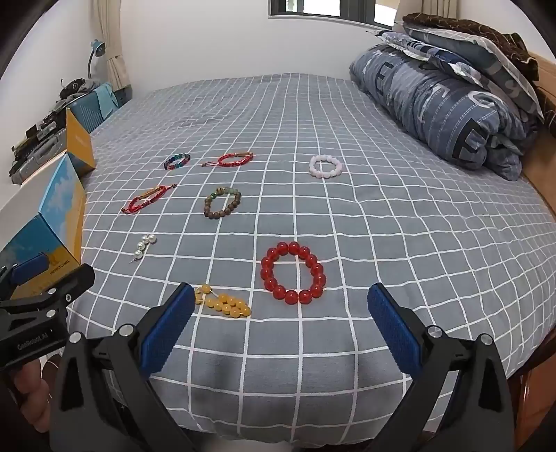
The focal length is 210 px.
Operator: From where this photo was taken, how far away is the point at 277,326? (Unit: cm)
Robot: Approx. 18.2 cm.
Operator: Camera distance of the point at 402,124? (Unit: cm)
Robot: Approx. 60.2 cm.
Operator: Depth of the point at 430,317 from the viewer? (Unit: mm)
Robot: Approx. 175 mm.
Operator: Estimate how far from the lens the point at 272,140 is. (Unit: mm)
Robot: Approx. 475 mm.
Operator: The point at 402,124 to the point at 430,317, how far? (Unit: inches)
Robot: Approx. 26.6 in.
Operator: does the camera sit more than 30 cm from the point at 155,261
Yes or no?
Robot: No.
